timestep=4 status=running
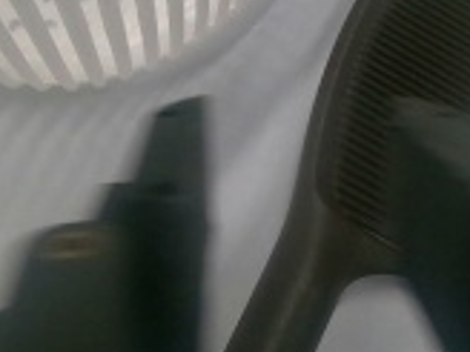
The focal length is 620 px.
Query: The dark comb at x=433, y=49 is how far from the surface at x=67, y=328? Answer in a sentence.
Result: The segment joining the surface at x=67, y=328 and the dark comb at x=433, y=49 has a length of 13.0 cm.
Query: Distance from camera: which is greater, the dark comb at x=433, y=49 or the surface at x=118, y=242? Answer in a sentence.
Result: In this photo, of the dark comb at x=433, y=49 and the surface at x=118, y=242, the more distant one is the dark comb at x=433, y=49.
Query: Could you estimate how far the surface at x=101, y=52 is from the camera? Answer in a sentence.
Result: The z-distance from the camera to the surface at x=101, y=52 is 13.5 cm.
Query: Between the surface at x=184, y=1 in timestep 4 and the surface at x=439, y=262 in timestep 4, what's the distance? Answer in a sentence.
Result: The surface at x=184, y=1 in timestep 4 and the surface at x=439, y=262 in timestep 4 are 7.6 cm apart.
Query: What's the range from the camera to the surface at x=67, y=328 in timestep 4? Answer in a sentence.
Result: Looking through the camera, the surface at x=67, y=328 in timestep 4 is about 6.7 cm away.
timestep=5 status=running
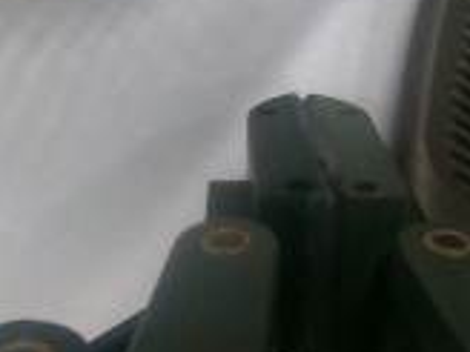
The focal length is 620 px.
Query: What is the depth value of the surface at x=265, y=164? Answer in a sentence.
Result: In camera coordinates, the surface at x=265, y=164 has a depth of 8.7 cm.
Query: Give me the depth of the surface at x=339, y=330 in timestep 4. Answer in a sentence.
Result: The surface at x=339, y=330 in timestep 4 has a depth from the camera of 15.0 cm.
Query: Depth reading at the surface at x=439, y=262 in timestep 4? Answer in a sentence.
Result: Relative to the camera, the surface at x=439, y=262 in timestep 4 sits at a depth of 9.3 cm.
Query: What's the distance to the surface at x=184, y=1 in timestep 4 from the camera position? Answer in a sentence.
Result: The distance from the camera to the surface at x=184, y=1 in timestep 4 comes out to 13.2 cm.
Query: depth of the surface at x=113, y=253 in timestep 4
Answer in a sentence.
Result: In camera coordinates, the surface at x=113, y=253 in timestep 4 has a depth of 8.0 cm.
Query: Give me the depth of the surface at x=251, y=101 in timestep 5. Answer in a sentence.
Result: Along the camera's viewing axis, the surface at x=251, y=101 in timestep 5 is 11.2 cm out.
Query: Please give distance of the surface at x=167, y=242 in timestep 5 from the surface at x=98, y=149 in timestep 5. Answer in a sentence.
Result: The 3D distance between the surface at x=167, y=242 in timestep 5 and the surface at x=98, y=149 in timestep 5 comes to 2.0 cm.
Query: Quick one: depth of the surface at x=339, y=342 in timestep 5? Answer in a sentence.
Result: Looking through the camera, the surface at x=339, y=342 in timestep 5 is about 8.4 cm away.
